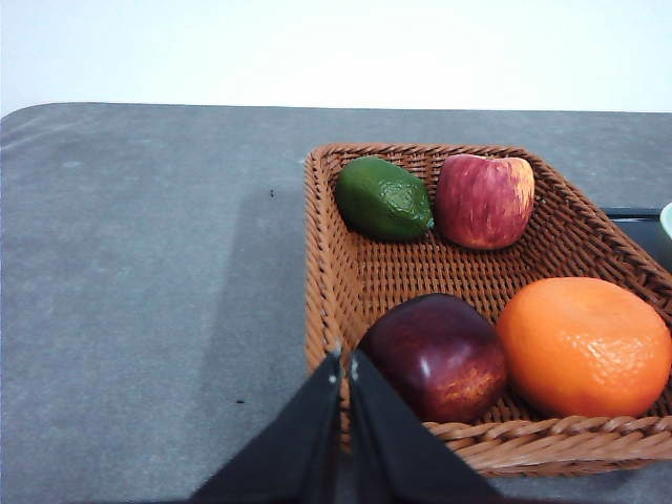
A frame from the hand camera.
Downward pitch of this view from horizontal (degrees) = 33 degrees
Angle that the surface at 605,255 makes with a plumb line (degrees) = 24 degrees
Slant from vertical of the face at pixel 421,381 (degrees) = 42 degrees
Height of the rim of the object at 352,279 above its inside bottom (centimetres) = 5.7 centimetres
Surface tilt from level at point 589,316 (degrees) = 8 degrees
